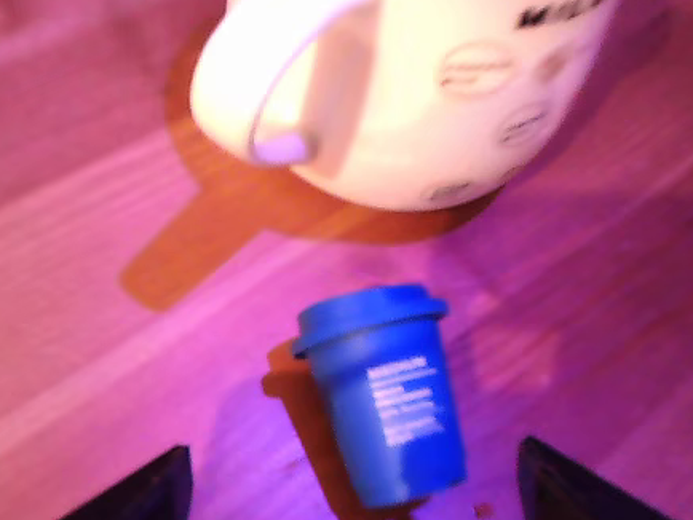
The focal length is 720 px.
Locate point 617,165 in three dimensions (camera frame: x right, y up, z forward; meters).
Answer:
(0.082, 0.029, 0.228)

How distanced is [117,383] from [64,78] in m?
0.088

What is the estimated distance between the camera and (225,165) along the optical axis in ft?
0.642

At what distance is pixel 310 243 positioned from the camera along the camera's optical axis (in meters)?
0.191

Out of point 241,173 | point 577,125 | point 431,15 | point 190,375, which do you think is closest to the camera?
point 431,15

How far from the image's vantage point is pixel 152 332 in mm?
170

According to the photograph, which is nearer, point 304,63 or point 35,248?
point 304,63

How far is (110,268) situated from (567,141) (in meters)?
0.141

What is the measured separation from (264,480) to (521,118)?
0.327 ft

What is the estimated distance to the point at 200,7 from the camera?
8.64 inches

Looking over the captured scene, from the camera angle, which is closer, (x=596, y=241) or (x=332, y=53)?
(x=332, y=53)

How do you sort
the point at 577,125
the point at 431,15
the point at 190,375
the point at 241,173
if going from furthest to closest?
the point at 577,125
the point at 241,173
the point at 190,375
the point at 431,15

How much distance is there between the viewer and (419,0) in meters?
0.136

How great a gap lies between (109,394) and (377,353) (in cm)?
6.3

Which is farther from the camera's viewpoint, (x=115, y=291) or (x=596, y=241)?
(x=596, y=241)

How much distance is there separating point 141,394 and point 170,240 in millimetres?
41

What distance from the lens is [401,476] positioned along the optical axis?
14.3 cm

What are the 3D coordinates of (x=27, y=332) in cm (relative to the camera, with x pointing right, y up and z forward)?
(-7.3, -1.7, 16.3)

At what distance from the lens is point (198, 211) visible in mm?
187

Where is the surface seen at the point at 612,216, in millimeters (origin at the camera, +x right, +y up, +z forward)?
(78, 13, 218)

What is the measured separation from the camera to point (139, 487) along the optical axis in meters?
0.110

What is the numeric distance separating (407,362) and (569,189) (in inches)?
3.87

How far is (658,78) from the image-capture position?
25.0 cm
